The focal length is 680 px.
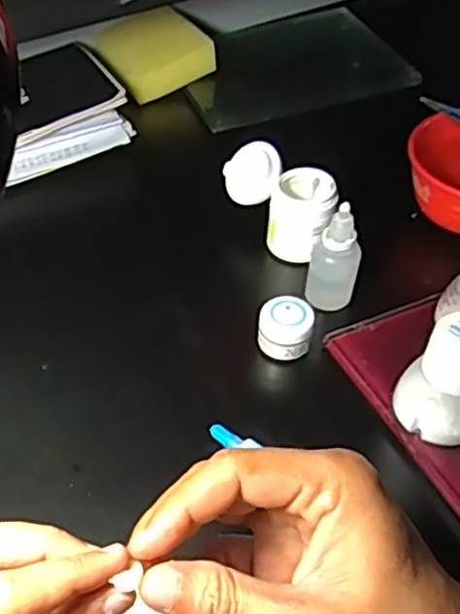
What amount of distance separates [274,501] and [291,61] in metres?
0.55

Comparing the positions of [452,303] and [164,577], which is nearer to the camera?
[164,577]

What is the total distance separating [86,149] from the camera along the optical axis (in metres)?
0.58

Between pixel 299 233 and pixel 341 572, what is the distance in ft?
0.95

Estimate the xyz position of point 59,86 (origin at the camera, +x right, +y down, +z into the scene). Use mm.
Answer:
(-144, -182, 584)

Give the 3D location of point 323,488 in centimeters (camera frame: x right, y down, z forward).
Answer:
(3.3, 6.6, 24.6)

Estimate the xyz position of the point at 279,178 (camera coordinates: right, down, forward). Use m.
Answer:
(0.032, -0.086, 0.497)

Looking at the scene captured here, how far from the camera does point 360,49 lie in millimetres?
706

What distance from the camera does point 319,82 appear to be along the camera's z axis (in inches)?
26.47

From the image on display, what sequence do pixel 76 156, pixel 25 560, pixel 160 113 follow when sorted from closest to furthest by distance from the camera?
pixel 25 560 → pixel 76 156 → pixel 160 113

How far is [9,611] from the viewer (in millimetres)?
200

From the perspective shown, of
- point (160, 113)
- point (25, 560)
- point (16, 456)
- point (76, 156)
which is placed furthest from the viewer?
point (160, 113)

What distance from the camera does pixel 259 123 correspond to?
632 mm

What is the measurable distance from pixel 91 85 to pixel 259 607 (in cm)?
47.3

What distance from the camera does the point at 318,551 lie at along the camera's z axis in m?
0.24

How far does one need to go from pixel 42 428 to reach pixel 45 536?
175mm

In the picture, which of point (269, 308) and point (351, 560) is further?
point (269, 308)

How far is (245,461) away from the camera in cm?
24.5

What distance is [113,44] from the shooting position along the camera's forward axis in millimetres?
671

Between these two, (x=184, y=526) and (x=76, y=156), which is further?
(x=76, y=156)

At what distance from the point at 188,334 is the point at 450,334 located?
0.16 metres

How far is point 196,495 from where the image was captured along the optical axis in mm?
240

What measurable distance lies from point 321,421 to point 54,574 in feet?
0.88
